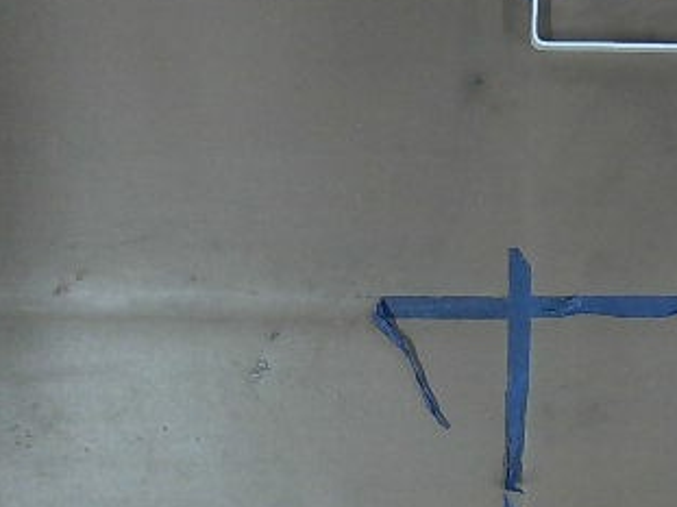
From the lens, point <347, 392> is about 46.1 centimeters away.
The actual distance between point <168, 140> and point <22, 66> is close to 7.0 centimeters.
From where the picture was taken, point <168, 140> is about 46.3 centimeters away.
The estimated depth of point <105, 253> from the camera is 46.9 centimeters.
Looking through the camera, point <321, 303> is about 46.0 centimeters away.
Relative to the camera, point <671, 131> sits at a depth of 43.9 centimeters.
